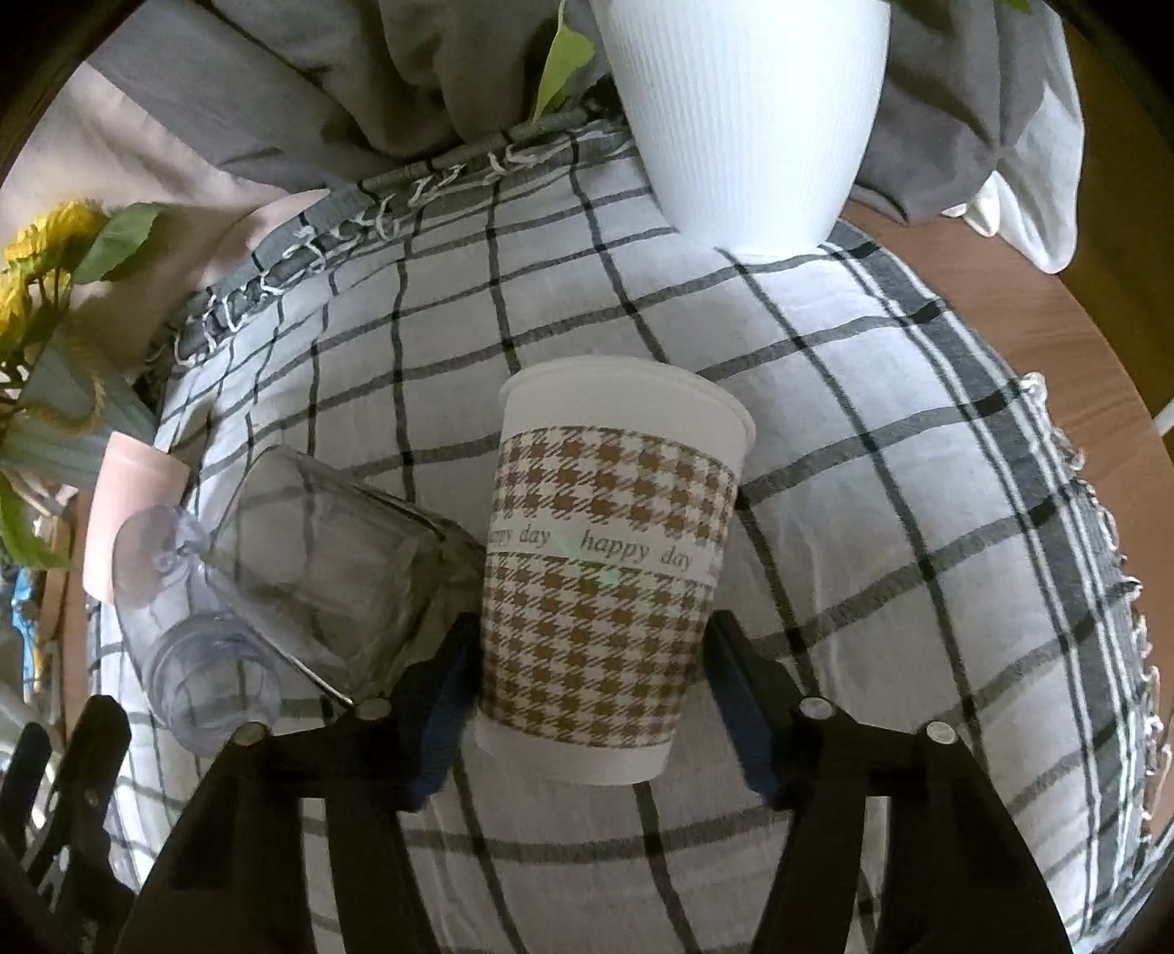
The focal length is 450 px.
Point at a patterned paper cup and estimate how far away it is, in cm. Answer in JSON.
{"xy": [621, 459], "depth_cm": 9.0}
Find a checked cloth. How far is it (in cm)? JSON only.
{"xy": [919, 548], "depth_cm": 12.9}
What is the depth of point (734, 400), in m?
0.10
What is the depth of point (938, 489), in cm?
13.5
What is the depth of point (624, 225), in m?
0.23
